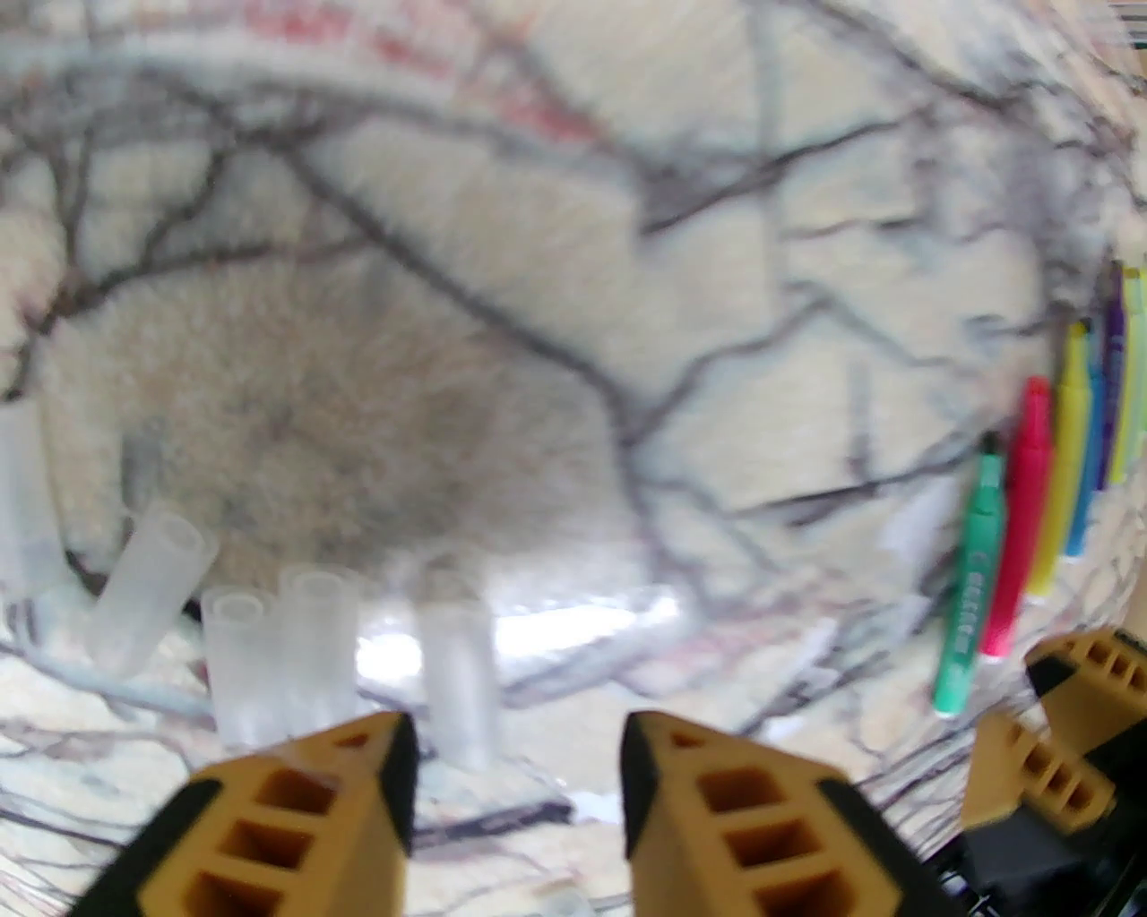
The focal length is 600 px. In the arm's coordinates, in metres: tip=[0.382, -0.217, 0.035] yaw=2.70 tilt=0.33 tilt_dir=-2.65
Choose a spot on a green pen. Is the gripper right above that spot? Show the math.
Green pen: at (986, 517)
Spot straight below the gripper: (462, 637)
Offset right in the image ≈ 0.162 m
Offset up in the image ≈ 0.013 m
Image right, in the arm's axes = (cos(yaw), sin(yaw)) = (cos(2.70), sin(2.70)) = (-0.904, 0.427)
Image up, in the arm's axes = (-sin(yaw), cos(yaw)) = (-0.427, -0.904)
Move = offset right × image right + offset up × image up = 0.162 × (-0.904, 0.427) + 0.013 × (-0.427, -0.904) = (-0.152, 0.057) m
Target = tip + move = (0.382, -0.217) + (-0.152, 0.057) = (0.230, -0.160) m
Distance to move = √((-0.152)² + 0.057²) = 0.162 m
Lined up (within 0.02 m)? 0.162 ≥ 0.02, so no
